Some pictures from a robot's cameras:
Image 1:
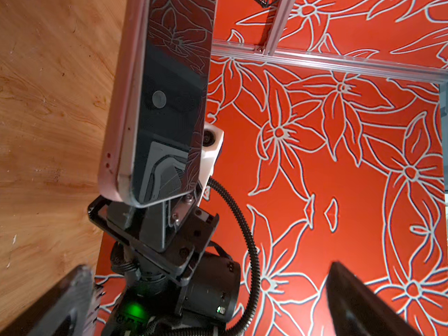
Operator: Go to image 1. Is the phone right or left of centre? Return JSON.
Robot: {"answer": "left"}
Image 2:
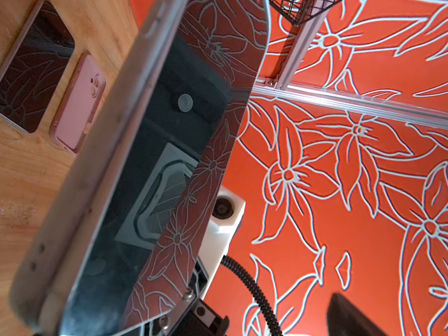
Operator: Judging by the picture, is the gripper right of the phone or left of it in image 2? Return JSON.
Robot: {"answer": "right"}
